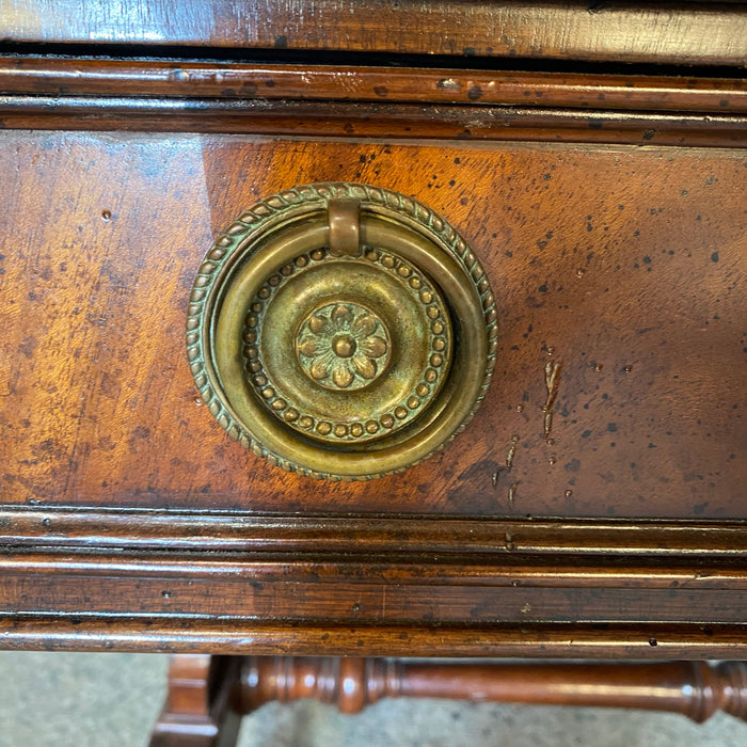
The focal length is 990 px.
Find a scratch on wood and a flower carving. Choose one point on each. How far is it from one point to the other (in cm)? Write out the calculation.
Scratch on wood: pixel (551, 393), depth ≈ 18.8 cm
Flower carving: pixel (343, 346), depth ≈ 17.5 cm
Difference in the image plane ≈ 4.0 cm
Depth difference = 18.8 - 17.5 = 1.3 cm
Total distance = sqrt(difference in the image plane^2 + depth difference^2) = sqrt(4.0^2 + 1.3^2) = 4.2 cm
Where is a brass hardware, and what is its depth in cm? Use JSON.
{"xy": [340, 331], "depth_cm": 17.7}
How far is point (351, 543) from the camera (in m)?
0.196
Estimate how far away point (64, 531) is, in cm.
19.5
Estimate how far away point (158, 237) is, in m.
0.180
